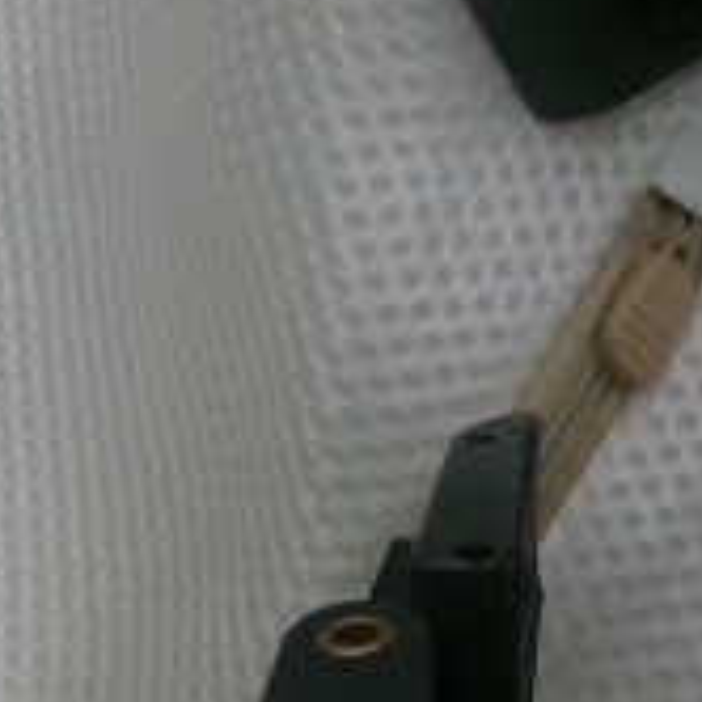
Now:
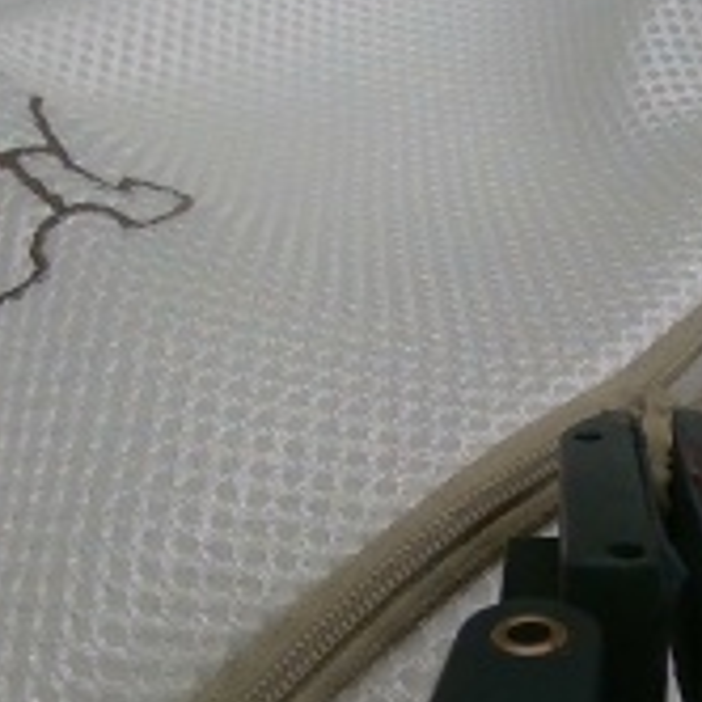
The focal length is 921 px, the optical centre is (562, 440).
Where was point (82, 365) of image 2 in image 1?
out of view
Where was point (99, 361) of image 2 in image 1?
out of view
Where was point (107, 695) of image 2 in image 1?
out of view
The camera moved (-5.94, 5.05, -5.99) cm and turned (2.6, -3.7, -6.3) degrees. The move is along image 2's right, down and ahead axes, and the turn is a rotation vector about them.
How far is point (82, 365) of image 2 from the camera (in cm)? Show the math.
Match in image 1: out of view, so can't triangulate
Depth ≈ 15.4 cm
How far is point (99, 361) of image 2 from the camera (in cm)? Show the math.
Match in image 1: out of view, so can't triangulate
Depth ≈ 15.5 cm
